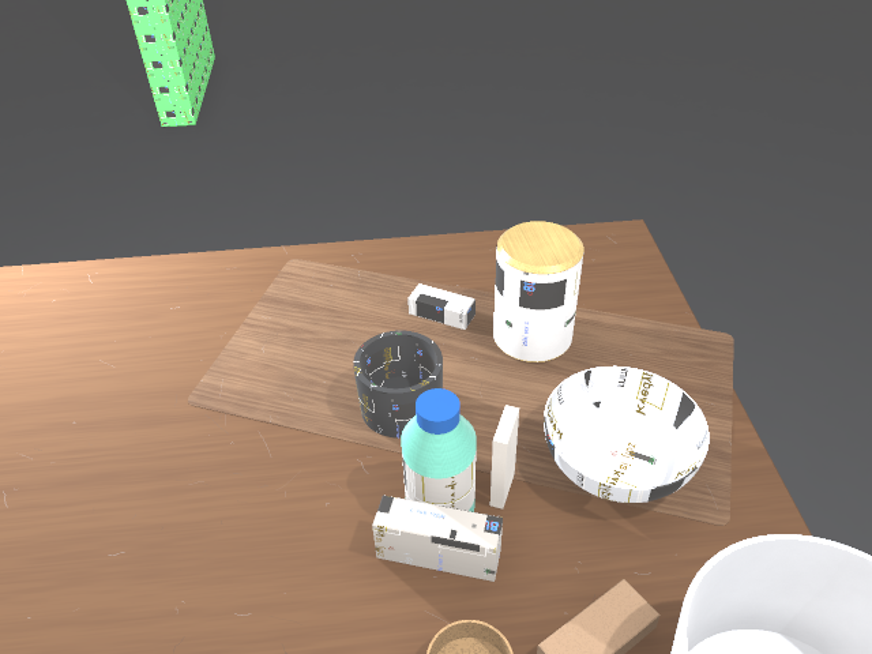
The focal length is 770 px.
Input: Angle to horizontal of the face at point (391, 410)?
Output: 89 deg
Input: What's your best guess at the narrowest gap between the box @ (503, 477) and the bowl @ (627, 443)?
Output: 22 millimeters
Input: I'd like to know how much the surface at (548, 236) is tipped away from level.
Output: 0 deg
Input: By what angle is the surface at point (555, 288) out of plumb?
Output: 0 deg
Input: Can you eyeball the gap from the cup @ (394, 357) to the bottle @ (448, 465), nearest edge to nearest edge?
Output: 44 millimeters
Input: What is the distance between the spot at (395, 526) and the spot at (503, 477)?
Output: 87 millimeters
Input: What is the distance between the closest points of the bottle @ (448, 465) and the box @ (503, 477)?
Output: 12 millimeters
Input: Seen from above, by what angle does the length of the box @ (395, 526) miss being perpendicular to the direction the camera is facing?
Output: 13 deg
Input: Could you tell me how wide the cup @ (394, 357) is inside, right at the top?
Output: 64 millimeters
